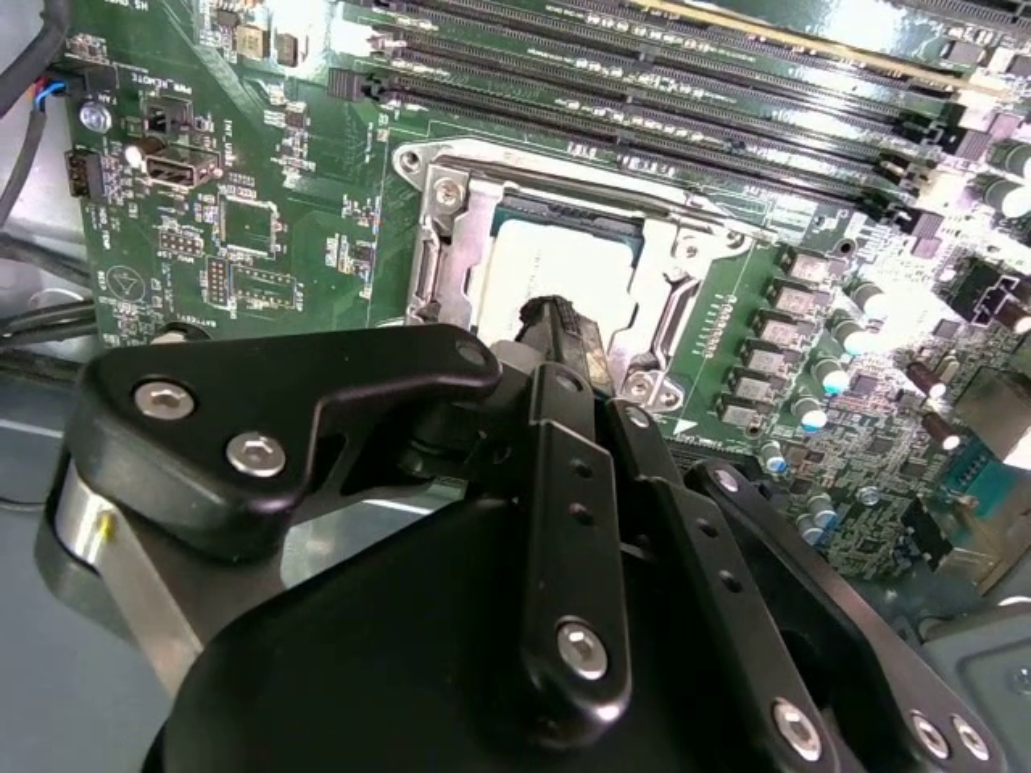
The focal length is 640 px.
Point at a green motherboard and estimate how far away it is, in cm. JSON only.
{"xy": [822, 181], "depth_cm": 17.0}
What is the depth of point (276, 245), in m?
0.194
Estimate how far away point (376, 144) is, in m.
0.176
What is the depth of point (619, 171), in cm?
17.4
